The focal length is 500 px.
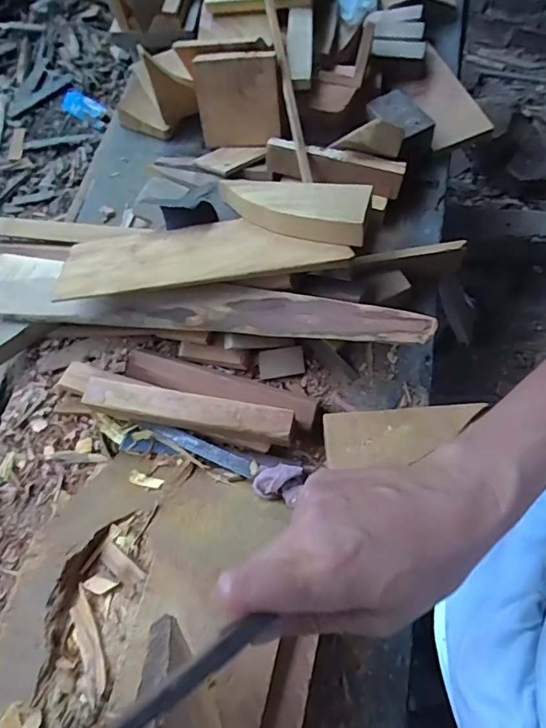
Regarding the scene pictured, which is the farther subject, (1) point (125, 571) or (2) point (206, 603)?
(1) point (125, 571)

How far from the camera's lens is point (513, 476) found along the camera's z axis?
243mm

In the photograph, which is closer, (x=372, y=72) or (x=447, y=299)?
(x=372, y=72)

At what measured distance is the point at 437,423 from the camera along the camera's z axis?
0.677m

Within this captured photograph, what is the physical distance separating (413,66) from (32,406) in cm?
87.5

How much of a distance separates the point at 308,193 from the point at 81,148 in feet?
4.133

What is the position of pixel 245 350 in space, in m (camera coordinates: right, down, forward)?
(-0.041, -0.021, 0.733)

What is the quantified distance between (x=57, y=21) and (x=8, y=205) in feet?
2.414

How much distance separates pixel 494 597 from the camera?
35.4 cm

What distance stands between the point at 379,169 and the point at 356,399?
0.371 metres

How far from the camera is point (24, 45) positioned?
1.792 m

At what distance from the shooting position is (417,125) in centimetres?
82.3

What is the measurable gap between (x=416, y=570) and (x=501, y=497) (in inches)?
2.38

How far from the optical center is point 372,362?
0.752m

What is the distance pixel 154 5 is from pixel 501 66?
1.399m

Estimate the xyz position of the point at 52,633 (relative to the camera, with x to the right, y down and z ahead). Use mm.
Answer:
(-225, 274, 505)

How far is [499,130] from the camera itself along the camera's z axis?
1436mm

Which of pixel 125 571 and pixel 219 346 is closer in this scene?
pixel 125 571

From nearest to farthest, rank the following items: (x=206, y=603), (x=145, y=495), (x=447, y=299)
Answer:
1. (x=206, y=603)
2. (x=145, y=495)
3. (x=447, y=299)

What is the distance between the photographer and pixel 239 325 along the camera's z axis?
68.9 cm

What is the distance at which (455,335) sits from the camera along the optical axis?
142.8 cm

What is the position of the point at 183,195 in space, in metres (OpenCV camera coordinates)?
(-0.149, -0.281, 0.828)

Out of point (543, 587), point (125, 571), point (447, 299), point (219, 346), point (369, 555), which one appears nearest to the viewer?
point (369, 555)
